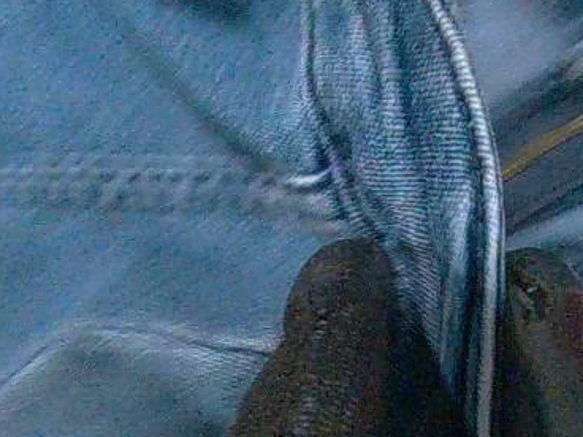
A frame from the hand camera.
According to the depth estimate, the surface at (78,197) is 144 millimetres from the camera.
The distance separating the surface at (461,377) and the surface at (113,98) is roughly 94 millimetres.
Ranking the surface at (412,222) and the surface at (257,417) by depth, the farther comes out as the surface at (412,222).
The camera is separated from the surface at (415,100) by 88 millimetres.
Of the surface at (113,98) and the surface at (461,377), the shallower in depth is the surface at (461,377).
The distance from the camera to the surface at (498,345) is 74 millimetres.
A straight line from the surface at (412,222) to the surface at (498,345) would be 21 millimetres long.
